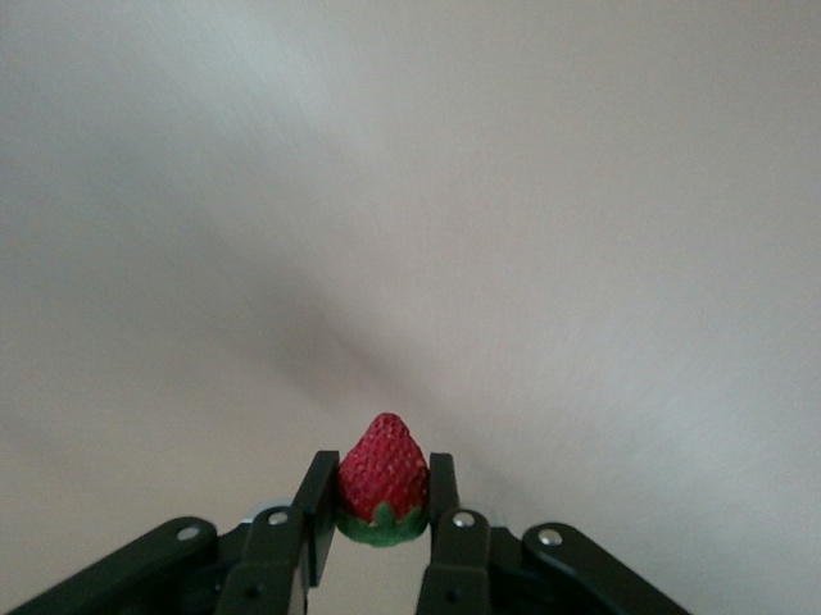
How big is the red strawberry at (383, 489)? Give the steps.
Physical size ~ 3.7 cm
Opposite edges: (383, 413), (383, 546)
Apparent size = 546 - 413 = 133 px
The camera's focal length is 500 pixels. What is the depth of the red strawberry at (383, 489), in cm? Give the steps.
Depth = focal length * physical size / apparent size = 500 * 3.7 / 133 = 13.9 cm
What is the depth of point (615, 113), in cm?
22.1
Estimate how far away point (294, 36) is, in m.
0.225
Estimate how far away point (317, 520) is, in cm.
12.7
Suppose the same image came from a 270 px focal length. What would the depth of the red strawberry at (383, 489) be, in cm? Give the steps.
Depth = focal length * physical size / apparent size = 270 * 3.7 / 133 = 7.5 cm
